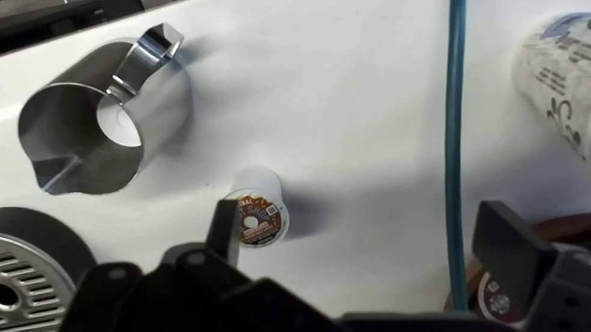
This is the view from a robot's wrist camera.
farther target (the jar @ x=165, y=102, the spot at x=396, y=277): The spot at x=396, y=277
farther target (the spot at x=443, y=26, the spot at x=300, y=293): The spot at x=300, y=293
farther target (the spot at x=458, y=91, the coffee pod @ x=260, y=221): The coffee pod @ x=260, y=221
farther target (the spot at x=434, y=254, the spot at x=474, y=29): The spot at x=434, y=254
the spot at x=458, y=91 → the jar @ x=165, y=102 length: 166 mm
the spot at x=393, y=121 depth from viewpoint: 308 mm
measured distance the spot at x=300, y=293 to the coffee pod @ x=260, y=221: 118 mm
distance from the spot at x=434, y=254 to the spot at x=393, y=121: 120 mm
